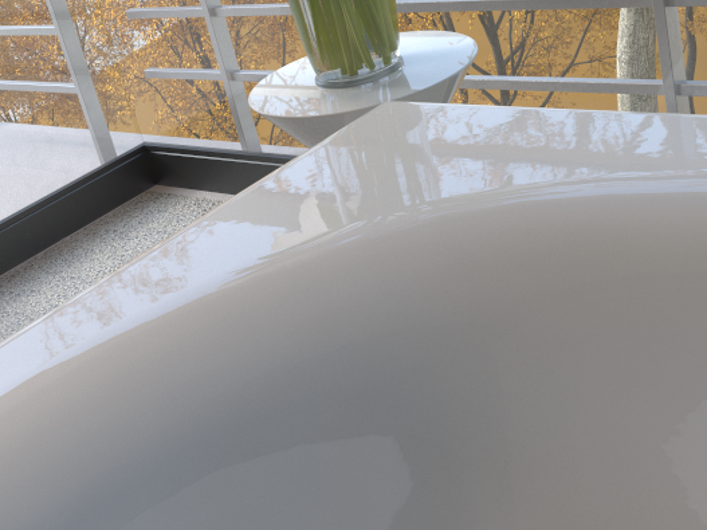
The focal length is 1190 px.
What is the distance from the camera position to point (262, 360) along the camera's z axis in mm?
959

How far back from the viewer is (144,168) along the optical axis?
2753 millimetres

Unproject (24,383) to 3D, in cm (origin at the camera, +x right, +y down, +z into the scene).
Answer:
(-26, 9, 92)

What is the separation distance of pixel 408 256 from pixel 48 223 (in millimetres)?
1719

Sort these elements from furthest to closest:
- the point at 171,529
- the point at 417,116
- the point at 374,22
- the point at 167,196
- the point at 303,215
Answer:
the point at 167,196
the point at 374,22
the point at 417,116
the point at 303,215
the point at 171,529

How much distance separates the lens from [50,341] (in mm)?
980

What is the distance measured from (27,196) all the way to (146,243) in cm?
516

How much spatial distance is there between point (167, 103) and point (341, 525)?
53293 millimetres

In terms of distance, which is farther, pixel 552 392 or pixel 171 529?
pixel 552 392

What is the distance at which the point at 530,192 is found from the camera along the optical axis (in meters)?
1.03

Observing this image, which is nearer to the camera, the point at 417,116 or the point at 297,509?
the point at 297,509

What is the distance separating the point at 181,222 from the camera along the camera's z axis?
254 centimetres

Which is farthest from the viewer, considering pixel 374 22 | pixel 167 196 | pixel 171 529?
pixel 167 196

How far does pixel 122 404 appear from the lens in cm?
91

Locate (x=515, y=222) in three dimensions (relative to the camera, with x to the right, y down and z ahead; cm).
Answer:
(14, -4, 101)

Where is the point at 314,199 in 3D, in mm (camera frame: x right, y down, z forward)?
(-37, -62, 1126)

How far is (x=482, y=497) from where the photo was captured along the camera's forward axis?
1.00 meters

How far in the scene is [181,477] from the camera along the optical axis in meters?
0.91

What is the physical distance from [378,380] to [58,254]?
1691 millimetres

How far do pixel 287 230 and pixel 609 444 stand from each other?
0.33m

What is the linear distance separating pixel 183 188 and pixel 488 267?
71.1 inches

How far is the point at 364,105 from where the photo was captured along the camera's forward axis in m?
1.42
